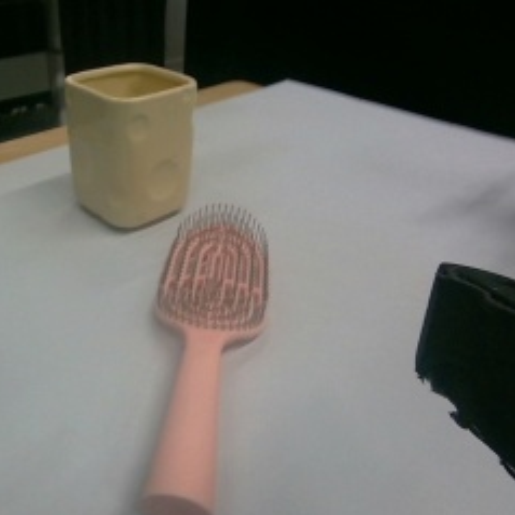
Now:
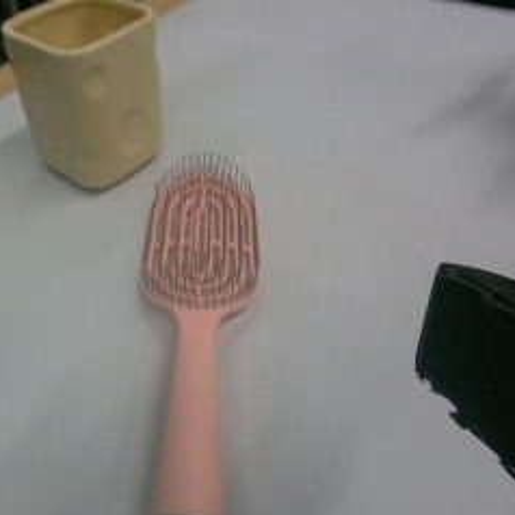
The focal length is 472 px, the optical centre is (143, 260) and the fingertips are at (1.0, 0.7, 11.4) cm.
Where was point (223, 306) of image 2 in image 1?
[231, 330]
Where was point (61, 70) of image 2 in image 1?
[111, 113]
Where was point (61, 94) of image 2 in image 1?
[107, 133]
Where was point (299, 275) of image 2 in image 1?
[305, 320]
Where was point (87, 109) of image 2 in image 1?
[127, 150]
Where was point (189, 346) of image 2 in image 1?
[194, 359]
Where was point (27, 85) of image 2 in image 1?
[77, 127]
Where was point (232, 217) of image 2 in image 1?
[246, 262]
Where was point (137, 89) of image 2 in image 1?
[173, 144]
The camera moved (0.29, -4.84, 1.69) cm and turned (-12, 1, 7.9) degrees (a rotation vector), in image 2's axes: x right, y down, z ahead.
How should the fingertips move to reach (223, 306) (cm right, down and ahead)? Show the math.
Match in image 1: (231, 330)
Lens distortion: small
Corrected for the turn = (231, 330) rotated by (12, -1, -7.9) degrees = (224, 219)
Shift in y = 219 - 306 = -87 px
Pixels from centre = 219 - 260 = -41 px
Depth = (focal length * move down - pixels from centre * move ahead) / shift = (472 * (-4.84) - (-41) * 1.69) / (-87) = (-2284.48 - (-69.29)) / (-87) = -2215.19 / (-87) = 25.5 cm
Right of the camera = (x - centre x) * depth / focal length = (223 - 143) * 25.5 / 472 = 4.3 cm
Down from the camera = (y - centre y) * depth / focal length = (306 - 260) * 25.5 / 472 = 2.5 cm
Offset = (right, down, depth) - fingertips = (4.3, 2.5, 25.5) - (1.0, 0.7, 11.4) = (3.3, 1.8, 14.1) cm
Would closing now pinch that exact spot? no
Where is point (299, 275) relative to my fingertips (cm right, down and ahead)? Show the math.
Match in image 1: (305, 320)
Lens distortion: small
Corrected for the turn = (305, 320) rotated by (12, -1, -7.9) degrees = (296, 199)
Shift in y = 199 - 275 = -76 px
Pixels from centre = 199 - 260 = -61 px
Depth = (focal length * move down - pixels from centre * move ahead) / shift = (472 * (-4.84) - (-61) * 1.69) / (-76) = (-2284.48 - (-103.09)) / (-76) = -2181.39 / (-76) = 28.7 cm
Right of the camera = (x - centre x) * depth / focal length = (299 - 143) * 28.7 / 472 = 9.5 cm
Down from the camera = (y - centre y) * depth / focal length = (275 - 260) * 28.7 / 472 = 0.9 cm
Offset = (right, down, depth) - fingertips = (9.5, 0.9, 28.7) - (1.0, 0.7, 11.4) = (8.5, 0.2, 17.3) cm
Would closing now pinch that exact spot? no
